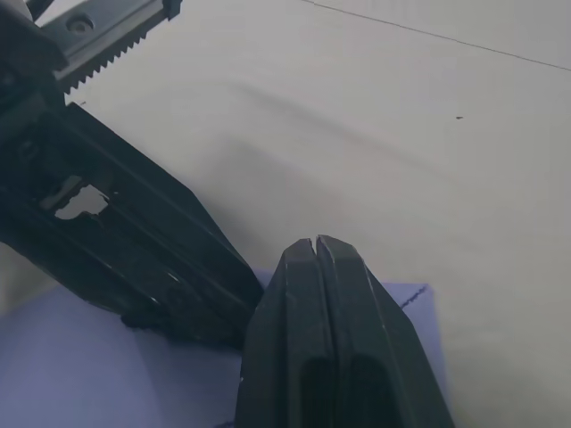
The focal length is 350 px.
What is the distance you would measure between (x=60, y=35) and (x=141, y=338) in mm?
82

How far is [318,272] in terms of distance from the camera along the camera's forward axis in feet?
0.241

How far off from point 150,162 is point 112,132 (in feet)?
0.044

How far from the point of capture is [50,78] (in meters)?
0.084

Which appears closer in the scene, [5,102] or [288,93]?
[5,102]

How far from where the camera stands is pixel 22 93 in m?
0.081

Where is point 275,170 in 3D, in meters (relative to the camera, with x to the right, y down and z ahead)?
(-0.004, -0.017, 0.148)

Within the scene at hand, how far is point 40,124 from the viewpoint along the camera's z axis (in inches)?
3.47

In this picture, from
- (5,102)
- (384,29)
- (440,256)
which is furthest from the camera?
(384,29)

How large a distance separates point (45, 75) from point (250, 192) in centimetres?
7.7

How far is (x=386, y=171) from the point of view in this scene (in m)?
0.141

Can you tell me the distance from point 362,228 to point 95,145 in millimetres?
88

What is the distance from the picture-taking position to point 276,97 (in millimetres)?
182

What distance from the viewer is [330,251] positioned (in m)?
0.078

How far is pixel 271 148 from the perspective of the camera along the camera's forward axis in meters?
0.156

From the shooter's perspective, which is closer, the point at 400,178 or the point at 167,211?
the point at 167,211

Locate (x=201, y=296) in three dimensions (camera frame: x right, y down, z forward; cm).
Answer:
(-2.2, 2.2, 8.9)

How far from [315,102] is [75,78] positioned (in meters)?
0.112

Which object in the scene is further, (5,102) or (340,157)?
(340,157)

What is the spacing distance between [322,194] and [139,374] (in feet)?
0.281

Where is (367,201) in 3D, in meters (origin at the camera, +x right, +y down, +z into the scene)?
(0.031, -0.004, 0.132)

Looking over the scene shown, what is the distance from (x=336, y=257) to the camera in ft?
0.249

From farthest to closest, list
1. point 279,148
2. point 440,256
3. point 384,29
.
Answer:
point 384,29, point 279,148, point 440,256
